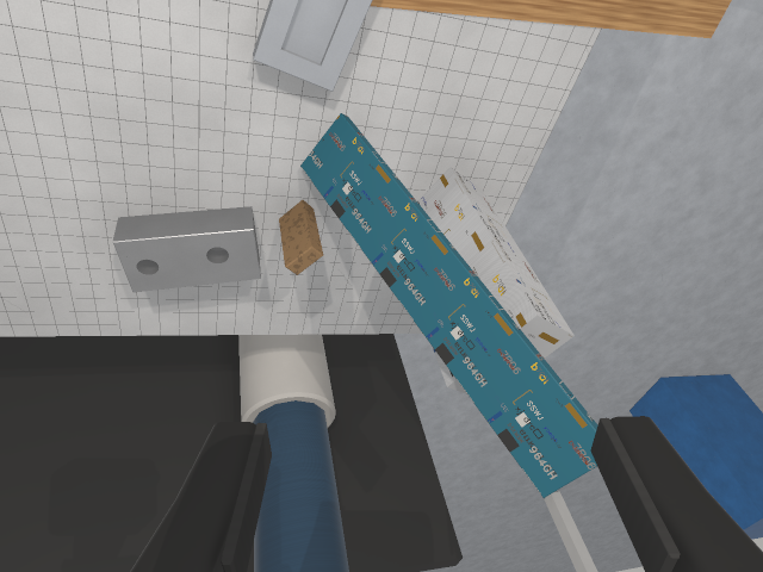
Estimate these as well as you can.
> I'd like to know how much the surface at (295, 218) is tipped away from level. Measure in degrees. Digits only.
90
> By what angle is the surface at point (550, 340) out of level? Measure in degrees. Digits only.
0
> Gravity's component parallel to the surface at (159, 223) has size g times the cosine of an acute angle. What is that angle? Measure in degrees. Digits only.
0
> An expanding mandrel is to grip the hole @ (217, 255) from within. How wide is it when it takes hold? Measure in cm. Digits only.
1.4
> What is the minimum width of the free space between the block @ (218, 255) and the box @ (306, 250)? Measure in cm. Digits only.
1.7
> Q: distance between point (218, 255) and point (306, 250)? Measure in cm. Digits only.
7.0
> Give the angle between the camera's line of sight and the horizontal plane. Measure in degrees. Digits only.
44
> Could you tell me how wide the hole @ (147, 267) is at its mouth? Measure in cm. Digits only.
1.3
